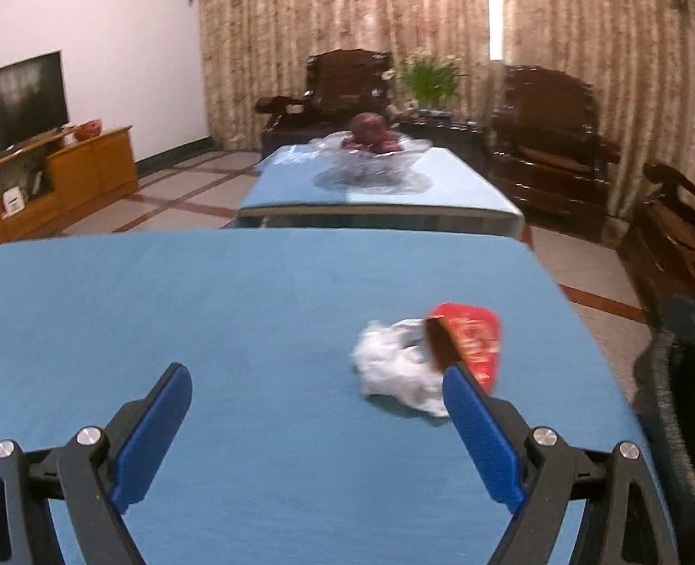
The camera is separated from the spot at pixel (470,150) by 2.0 metres.
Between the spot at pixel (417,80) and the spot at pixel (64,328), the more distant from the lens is the spot at pixel (417,80).
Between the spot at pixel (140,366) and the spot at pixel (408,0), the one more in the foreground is the spot at pixel (140,366).
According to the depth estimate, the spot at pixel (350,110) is 2.0 metres from the camera.
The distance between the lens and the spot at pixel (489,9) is 1.8 metres.
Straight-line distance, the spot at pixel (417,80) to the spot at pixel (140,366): 2.2 metres.
